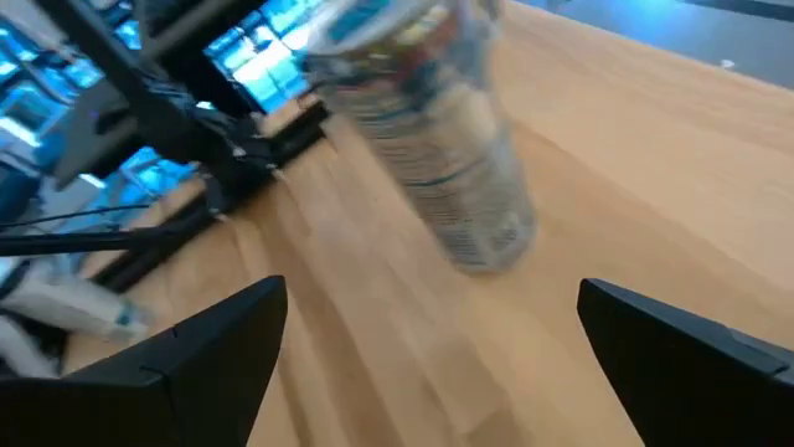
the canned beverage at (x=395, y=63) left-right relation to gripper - left
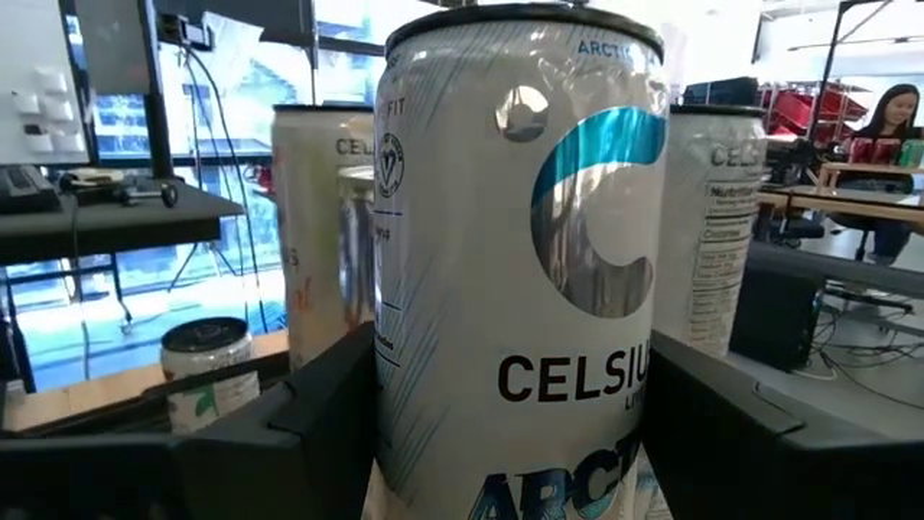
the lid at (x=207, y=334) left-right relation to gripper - left
